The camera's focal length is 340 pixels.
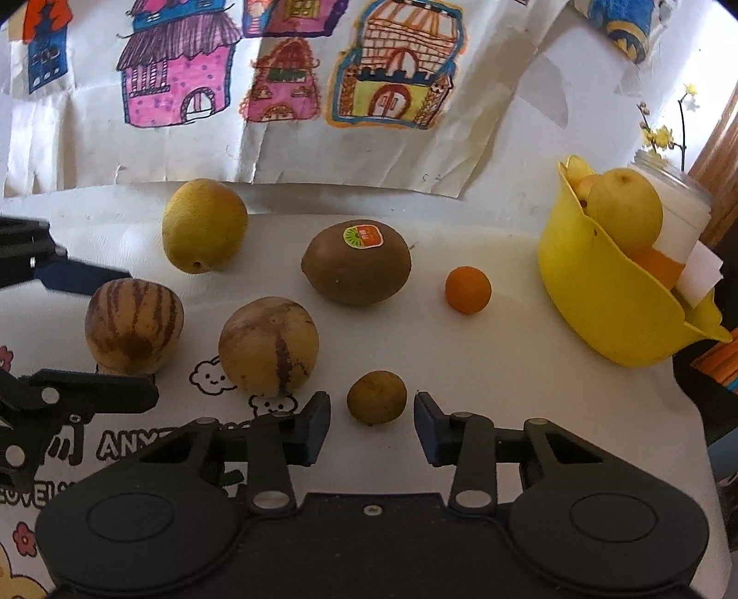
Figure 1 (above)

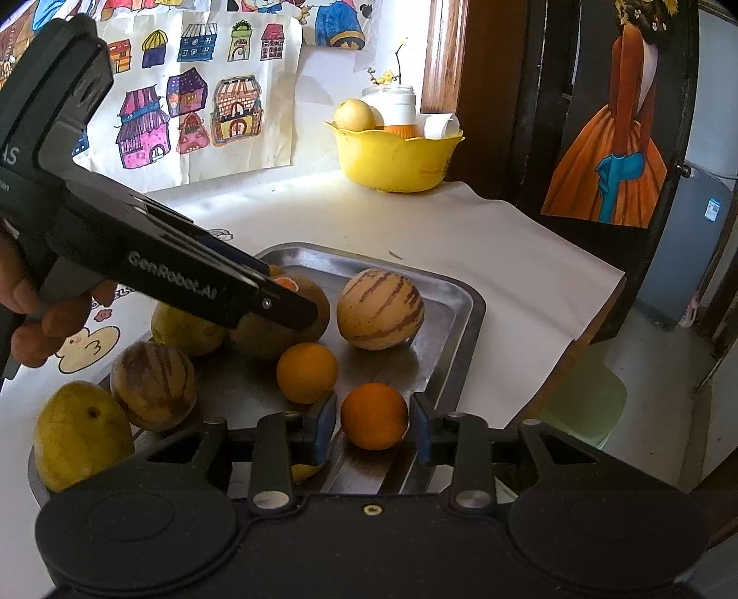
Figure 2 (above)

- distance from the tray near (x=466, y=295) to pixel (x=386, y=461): 15.0 centimetres
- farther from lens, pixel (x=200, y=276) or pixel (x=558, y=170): pixel (x=558, y=170)
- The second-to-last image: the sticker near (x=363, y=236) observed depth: 18.4 centimetres
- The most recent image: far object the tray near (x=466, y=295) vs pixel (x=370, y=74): pixel (x=370, y=74)
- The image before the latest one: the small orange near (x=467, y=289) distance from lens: 22.6 centimetres
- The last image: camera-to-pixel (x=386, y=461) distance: 16.0 centimetres
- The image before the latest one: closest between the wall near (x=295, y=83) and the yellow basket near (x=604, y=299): the wall
